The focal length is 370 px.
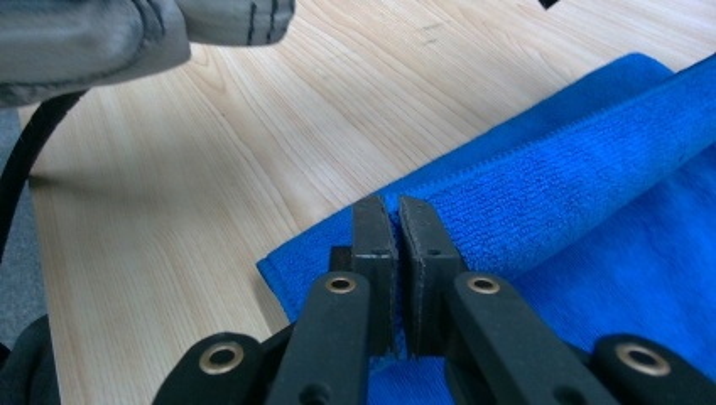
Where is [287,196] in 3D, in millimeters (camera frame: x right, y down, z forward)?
(-39, -3, 206)

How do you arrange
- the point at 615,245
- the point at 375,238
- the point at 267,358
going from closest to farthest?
the point at 267,358 < the point at 375,238 < the point at 615,245

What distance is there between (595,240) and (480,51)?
0.19m

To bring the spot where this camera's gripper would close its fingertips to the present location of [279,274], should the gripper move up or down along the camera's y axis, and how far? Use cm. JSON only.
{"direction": "down", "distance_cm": 2.5}

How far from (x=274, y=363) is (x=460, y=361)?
33 mm

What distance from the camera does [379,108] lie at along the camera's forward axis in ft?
0.83

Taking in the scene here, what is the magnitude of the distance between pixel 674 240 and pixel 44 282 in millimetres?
307

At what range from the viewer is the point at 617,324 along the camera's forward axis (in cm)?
15.6

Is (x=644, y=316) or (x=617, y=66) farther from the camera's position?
(x=617, y=66)

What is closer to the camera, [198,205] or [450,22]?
[198,205]

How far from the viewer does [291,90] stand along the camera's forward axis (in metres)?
0.27

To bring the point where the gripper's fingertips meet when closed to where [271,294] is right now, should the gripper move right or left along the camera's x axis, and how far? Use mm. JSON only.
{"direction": "left", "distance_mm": 49}

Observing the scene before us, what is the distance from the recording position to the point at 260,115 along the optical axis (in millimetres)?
249

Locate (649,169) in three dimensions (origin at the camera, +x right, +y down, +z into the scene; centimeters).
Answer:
(13.5, -1.5, 16.8)

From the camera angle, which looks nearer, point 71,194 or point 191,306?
point 191,306

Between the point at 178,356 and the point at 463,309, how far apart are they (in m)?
0.14

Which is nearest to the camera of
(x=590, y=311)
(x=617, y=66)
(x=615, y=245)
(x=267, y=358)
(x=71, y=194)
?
(x=267, y=358)

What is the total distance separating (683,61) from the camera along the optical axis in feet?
0.96

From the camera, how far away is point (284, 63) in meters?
0.29

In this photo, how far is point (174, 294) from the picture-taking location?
169 millimetres

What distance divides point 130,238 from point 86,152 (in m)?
0.08

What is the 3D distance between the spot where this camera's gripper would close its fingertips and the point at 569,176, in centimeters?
9.2

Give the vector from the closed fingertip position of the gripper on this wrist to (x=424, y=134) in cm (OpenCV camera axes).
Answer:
(3.5, -5.0, 12.5)

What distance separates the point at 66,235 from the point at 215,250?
80 millimetres

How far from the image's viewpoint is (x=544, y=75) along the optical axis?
28.0cm

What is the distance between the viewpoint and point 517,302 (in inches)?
2.50

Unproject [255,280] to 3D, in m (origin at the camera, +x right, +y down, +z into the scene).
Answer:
(-0.048, 0.037, 0.174)
